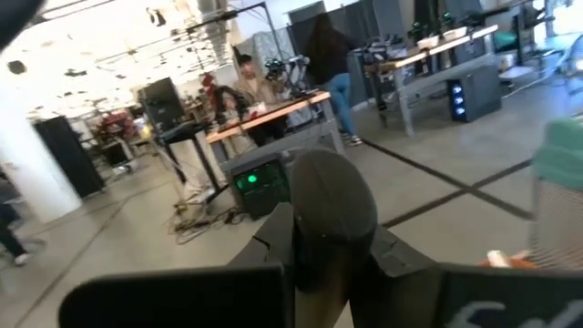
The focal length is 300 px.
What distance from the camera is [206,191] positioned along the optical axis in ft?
11.710

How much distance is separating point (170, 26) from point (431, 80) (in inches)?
138.80

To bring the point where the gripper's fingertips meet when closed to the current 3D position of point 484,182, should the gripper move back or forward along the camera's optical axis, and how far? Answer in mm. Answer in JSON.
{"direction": "forward", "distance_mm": 2010}

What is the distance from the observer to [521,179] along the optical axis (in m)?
2.006

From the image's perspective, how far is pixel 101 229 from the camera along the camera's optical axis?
12.991 ft

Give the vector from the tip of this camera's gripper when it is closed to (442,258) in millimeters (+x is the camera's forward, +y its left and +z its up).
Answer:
(1518, -817, -489)

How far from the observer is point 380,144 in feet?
11.502

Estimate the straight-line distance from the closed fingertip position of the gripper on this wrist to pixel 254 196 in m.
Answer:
2.739

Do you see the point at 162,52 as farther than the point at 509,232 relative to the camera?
Yes

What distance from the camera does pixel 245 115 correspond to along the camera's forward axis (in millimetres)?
3042

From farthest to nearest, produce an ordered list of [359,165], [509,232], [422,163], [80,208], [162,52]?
1. [80,208]
2. [162,52]
3. [359,165]
4. [422,163]
5. [509,232]

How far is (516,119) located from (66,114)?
591.6 centimetres

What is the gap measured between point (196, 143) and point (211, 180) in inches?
18.60

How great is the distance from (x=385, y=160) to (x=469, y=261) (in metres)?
1.595

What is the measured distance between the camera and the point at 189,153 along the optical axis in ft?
11.815

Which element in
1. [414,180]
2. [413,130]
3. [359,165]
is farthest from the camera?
[413,130]

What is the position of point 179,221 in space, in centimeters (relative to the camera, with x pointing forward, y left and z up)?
(330.4, 127.4, -61.7)

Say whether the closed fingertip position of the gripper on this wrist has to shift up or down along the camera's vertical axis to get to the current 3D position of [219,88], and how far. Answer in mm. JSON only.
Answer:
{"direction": "up", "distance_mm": 837}

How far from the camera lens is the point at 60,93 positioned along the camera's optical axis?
4.394m

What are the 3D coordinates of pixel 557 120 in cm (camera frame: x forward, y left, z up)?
(28.1, -25.5, 4.4)

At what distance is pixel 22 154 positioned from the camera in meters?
4.433

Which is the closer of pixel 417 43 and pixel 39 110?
pixel 417 43

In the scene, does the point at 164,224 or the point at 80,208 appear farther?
the point at 80,208

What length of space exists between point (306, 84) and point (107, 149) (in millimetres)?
3629

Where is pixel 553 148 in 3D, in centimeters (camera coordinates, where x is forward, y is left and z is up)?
(28.8, -25.7, 1.8)

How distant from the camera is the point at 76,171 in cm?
497.5

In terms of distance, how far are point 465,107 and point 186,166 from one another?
3291mm
